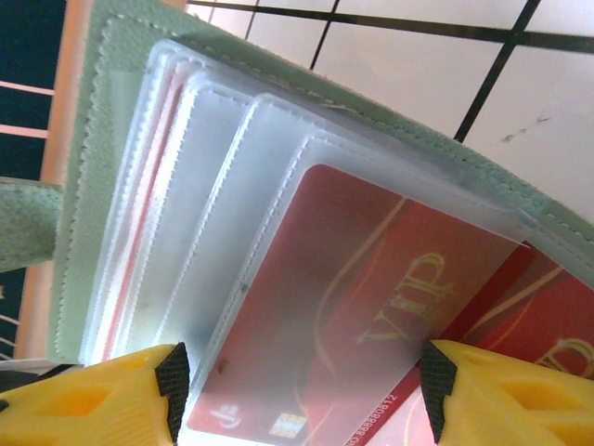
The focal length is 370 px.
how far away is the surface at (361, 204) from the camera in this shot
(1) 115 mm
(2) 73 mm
2
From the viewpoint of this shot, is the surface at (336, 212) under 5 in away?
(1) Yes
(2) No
1
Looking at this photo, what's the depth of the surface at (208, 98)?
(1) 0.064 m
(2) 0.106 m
1
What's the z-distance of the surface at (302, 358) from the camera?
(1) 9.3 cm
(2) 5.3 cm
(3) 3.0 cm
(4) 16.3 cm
1
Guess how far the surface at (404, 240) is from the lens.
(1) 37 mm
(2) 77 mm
2
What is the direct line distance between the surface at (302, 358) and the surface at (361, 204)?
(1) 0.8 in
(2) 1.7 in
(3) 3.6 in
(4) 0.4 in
2
